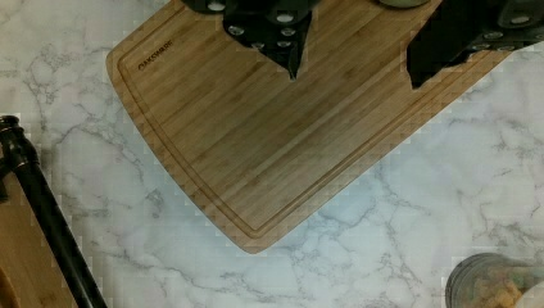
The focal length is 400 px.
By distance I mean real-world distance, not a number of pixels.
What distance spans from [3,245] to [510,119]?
0.536 metres

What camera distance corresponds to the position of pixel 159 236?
456mm

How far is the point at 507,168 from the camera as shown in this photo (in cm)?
43.5

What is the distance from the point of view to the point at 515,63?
44.5 centimetres

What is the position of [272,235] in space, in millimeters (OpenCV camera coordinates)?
(-6, 94, 434)

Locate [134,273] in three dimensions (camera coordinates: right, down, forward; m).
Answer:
(-0.164, 0.142, 0.454)

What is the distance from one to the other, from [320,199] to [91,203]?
266 millimetres

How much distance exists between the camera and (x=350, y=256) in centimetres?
43.7

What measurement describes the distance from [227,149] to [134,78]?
0.136 m

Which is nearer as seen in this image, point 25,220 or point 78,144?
point 25,220

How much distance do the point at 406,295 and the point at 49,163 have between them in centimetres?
43.6

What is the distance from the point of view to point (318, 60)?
43.4 centimetres

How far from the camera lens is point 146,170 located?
18.26 inches

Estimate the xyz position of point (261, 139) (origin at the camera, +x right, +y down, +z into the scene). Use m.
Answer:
(-0.019, -0.012, 0.436)

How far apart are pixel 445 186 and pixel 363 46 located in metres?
0.178

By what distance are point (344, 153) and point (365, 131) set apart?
33 mm

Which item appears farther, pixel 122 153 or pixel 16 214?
pixel 122 153

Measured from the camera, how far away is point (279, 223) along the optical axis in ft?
1.421

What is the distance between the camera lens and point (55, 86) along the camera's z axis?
0.482 meters

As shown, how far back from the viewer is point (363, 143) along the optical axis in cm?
43.3

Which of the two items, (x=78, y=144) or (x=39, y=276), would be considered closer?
(x=39, y=276)
